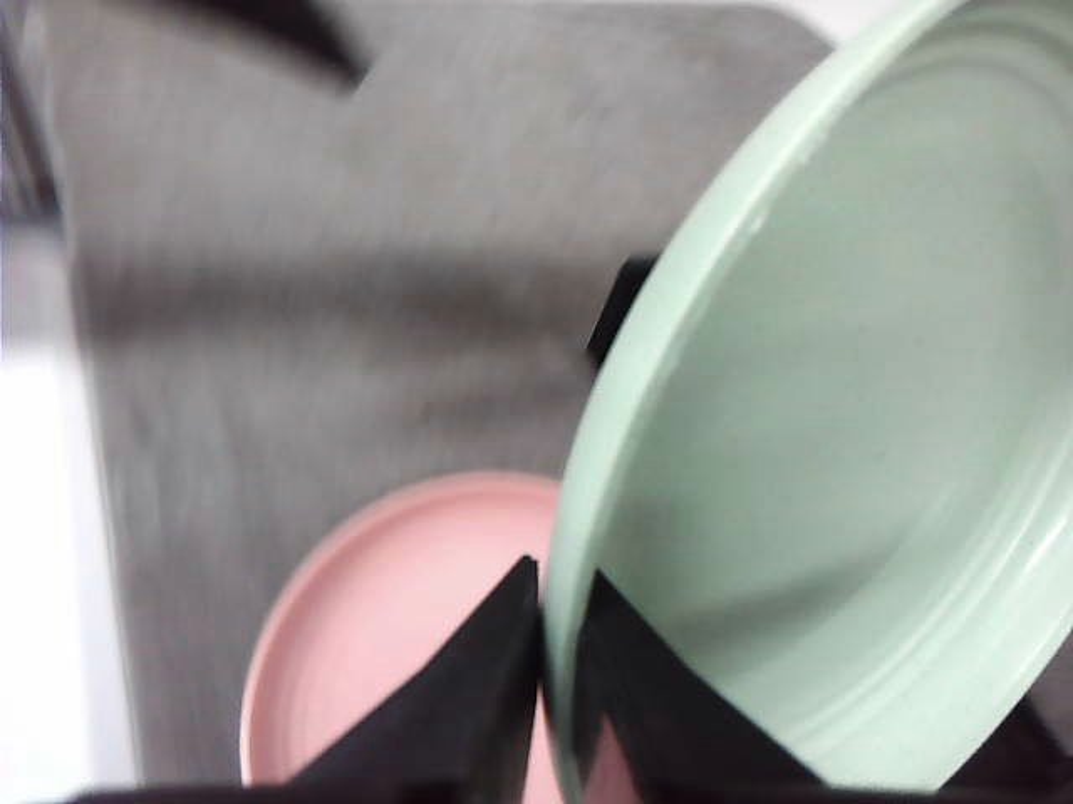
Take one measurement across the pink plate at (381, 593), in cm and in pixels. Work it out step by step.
Actual span: about 16.0 cm
Edges: (242, 710), (531, 476)
Span in pixels = sqrt((531 - 242)^2 + (710 - 476)^2) = 372 px
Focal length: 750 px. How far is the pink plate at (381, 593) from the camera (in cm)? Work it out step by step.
Distance = focal length * actual span / span in pixels = 750 * 16.0 / 372 = 32.3 cm
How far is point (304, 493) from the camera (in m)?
0.374
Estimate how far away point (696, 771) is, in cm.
6.7
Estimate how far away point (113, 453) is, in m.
0.363
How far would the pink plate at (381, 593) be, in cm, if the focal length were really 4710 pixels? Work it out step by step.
Distance = focal length * actual span / span in pixels = 4710 * 16.0 / 372 = 202.6 cm
